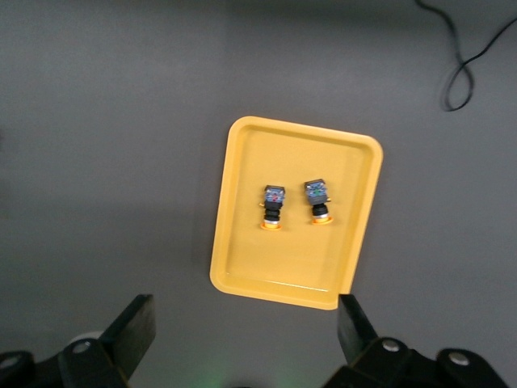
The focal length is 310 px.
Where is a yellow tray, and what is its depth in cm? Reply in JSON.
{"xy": [300, 264], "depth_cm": 60.9}
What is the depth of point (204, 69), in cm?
54.1
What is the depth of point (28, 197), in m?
0.610
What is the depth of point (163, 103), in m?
0.557
